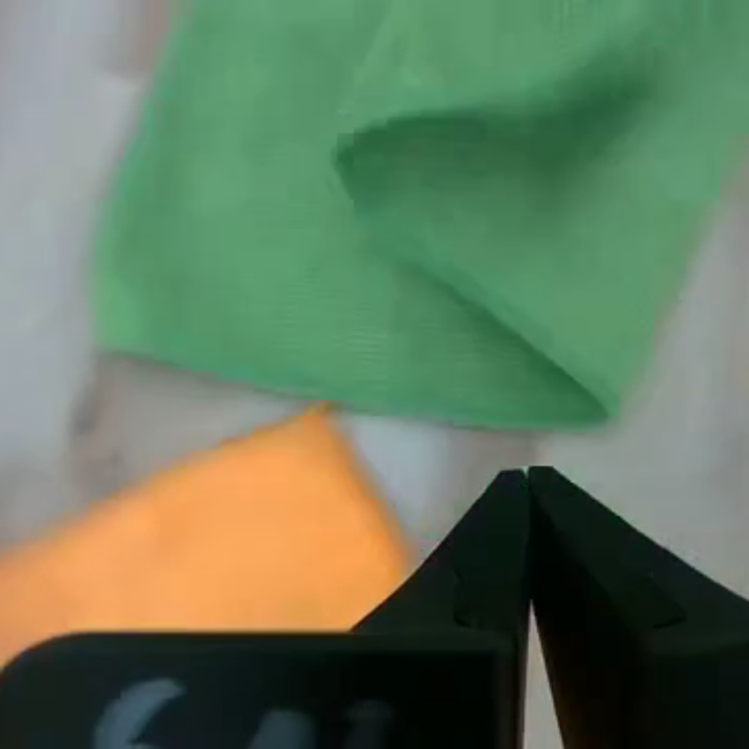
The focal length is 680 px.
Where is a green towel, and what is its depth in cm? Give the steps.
Position in the image: (423, 173)
Edges: (107, 213), (708, 213)
Span in pixels = 708 - 107 = 601 px
Physical span ≈ 18.0 cm
Distance from the camera = focal length × physical span / span in pixels = 680 × 18.0 / 601 = 20.4 cm
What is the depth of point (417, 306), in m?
0.19
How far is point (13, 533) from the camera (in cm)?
18.6
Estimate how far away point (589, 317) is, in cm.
19.0
